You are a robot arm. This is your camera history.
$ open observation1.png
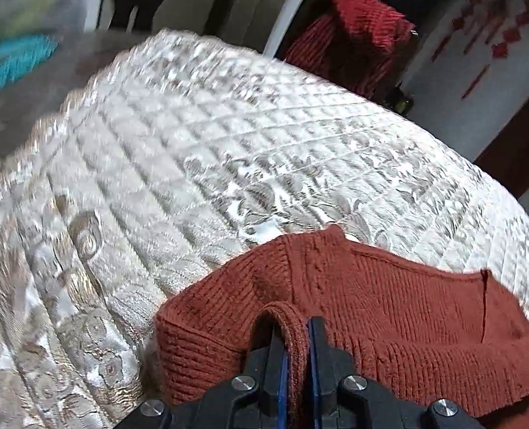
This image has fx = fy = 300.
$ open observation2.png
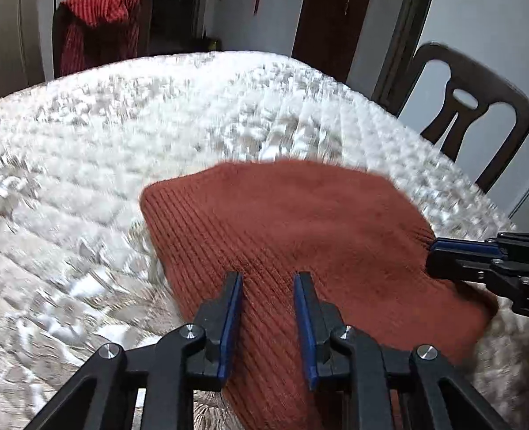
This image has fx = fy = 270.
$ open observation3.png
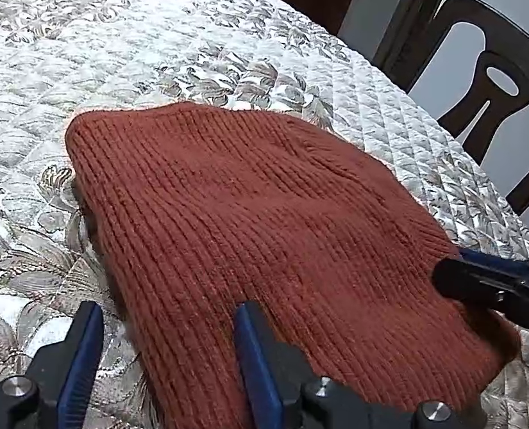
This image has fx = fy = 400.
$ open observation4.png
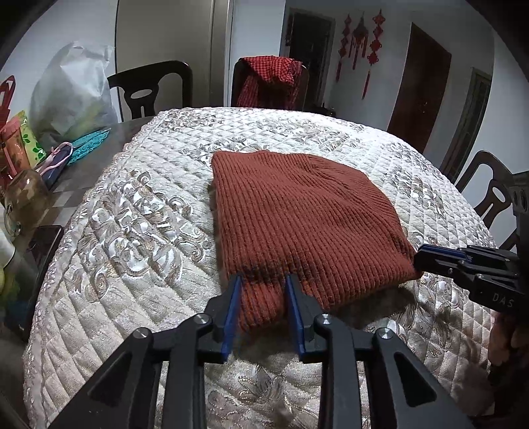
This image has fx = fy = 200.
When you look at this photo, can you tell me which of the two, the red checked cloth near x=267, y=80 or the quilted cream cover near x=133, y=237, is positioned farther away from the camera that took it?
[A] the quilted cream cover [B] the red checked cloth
[B]
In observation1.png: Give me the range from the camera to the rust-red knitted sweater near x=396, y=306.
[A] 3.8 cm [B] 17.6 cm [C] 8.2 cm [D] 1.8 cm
[B]
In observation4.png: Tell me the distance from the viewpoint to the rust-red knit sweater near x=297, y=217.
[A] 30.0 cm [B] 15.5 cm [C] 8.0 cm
[B]
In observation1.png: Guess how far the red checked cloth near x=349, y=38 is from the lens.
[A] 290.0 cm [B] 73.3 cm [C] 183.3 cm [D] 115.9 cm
[B]
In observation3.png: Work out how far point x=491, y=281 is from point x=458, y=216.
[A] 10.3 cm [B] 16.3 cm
[B]
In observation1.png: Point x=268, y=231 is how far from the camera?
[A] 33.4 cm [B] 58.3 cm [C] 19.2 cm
[C]
